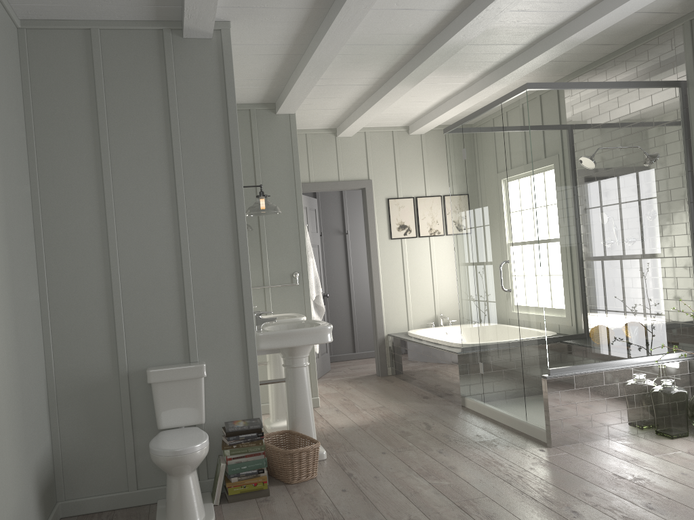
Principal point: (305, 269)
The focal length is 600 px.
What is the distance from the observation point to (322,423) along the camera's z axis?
192 inches

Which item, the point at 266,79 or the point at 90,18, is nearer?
the point at 90,18

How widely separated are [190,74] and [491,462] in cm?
296

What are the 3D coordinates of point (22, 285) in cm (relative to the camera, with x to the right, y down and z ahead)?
(-140, 8, 297)

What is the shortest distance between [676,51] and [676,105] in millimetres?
382

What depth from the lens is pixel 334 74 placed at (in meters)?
4.72

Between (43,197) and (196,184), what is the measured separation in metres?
0.85

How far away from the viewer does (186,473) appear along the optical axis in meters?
3.05

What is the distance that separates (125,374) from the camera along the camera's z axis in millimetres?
3412

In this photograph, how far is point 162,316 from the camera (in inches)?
137

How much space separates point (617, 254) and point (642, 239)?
8.5 inches

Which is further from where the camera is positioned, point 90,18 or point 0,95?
point 90,18

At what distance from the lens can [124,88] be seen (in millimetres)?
3441

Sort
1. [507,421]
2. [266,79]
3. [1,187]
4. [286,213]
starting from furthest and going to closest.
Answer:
1. [286,213]
2. [266,79]
3. [507,421]
4. [1,187]

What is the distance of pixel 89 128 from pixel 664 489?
3637mm

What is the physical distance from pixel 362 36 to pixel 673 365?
304 cm

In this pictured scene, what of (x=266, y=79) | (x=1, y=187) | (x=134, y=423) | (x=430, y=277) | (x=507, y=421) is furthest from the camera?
(x=430, y=277)

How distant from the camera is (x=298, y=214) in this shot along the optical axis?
5.45 meters

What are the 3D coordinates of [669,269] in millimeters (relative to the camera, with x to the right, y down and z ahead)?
(2494, -2, 4102)

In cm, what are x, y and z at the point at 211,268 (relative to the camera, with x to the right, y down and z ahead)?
(-55, -1, 353)

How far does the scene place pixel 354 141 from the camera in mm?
6645

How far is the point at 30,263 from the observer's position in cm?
317

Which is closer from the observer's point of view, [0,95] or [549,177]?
[0,95]
